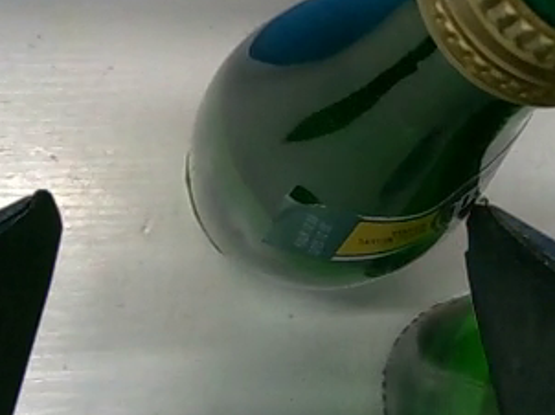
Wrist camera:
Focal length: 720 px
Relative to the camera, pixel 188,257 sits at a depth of 0.236 m.
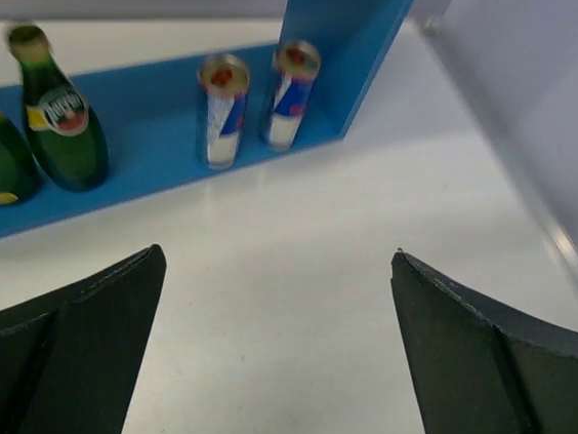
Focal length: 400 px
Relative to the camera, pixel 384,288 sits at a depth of 0.487 m.
